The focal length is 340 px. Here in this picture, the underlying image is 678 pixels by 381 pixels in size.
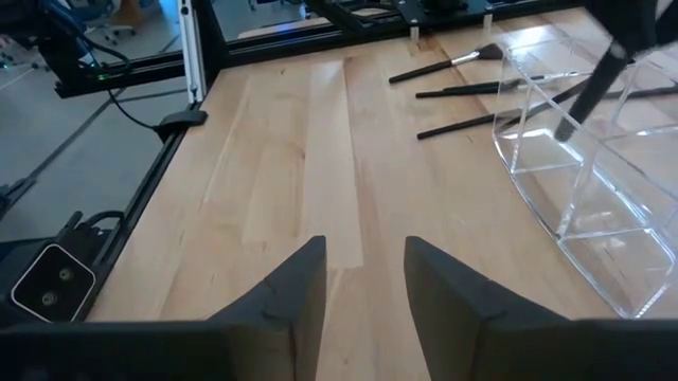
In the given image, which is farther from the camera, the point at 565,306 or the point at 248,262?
the point at 248,262

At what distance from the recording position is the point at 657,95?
1.025 ft

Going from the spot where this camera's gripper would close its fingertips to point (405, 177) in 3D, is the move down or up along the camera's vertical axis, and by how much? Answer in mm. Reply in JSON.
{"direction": "up", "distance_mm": 31}

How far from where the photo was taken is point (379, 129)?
34.6 centimetres

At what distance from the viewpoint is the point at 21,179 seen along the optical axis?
2022mm

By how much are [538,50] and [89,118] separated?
2.971 m

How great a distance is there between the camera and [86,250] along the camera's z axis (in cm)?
25.2

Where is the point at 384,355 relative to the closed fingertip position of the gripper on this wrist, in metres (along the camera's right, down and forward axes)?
(0.015, 0.069, 0.076)

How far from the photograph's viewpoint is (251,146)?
0.362 meters

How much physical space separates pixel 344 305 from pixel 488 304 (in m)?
0.156

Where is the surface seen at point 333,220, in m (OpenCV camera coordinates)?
(-0.002, 0.021, 0.265)

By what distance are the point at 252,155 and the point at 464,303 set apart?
1.011 ft

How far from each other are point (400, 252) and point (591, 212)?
0.436 ft

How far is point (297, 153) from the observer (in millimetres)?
338

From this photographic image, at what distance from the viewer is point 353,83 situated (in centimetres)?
43.2

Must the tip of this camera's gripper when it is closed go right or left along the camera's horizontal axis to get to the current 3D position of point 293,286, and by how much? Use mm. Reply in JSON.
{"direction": "left", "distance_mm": 19}

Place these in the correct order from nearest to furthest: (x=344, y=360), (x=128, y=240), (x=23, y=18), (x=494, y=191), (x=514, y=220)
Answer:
1. (x=344, y=360)
2. (x=514, y=220)
3. (x=494, y=191)
4. (x=128, y=240)
5. (x=23, y=18)

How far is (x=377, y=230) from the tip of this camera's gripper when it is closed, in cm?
14.3

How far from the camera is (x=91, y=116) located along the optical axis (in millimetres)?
2523

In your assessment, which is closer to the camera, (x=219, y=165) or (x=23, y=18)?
(x=219, y=165)

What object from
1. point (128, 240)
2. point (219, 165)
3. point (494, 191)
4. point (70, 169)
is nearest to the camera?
point (494, 191)

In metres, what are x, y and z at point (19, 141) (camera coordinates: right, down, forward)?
(-2.242, -0.366, 2.417)

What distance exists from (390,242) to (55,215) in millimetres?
2047

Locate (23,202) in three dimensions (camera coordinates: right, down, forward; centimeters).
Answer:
(-167.3, 5.3, 182.7)

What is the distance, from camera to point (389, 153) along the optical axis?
31.4cm

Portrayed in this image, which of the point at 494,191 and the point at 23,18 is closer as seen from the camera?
the point at 494,191

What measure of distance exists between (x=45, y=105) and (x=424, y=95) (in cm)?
362.1
